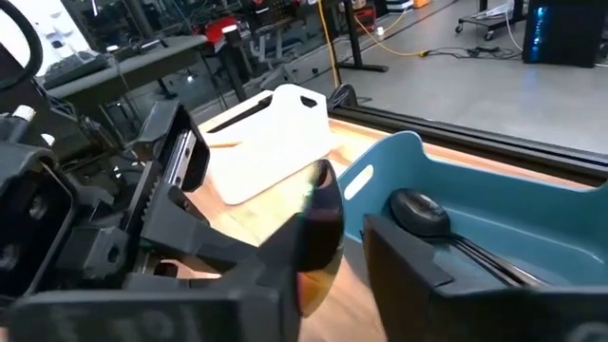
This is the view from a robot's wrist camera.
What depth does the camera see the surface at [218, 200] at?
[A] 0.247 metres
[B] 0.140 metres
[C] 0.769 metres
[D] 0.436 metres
D

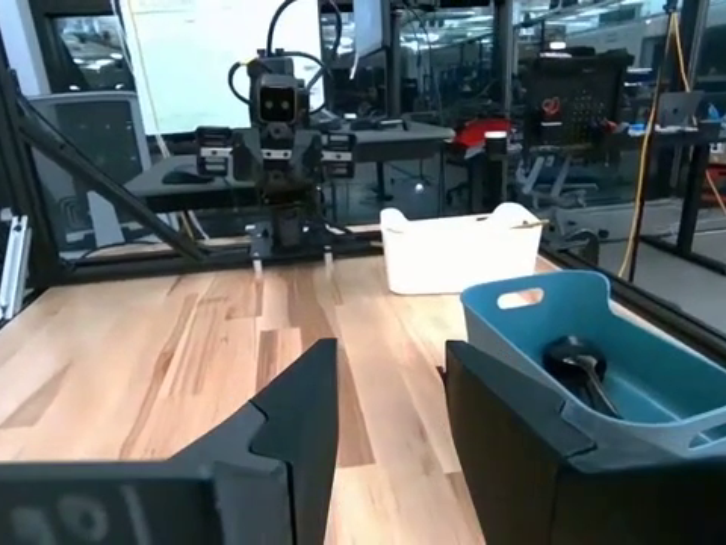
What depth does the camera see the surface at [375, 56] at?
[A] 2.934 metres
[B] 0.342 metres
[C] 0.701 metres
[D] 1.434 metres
D

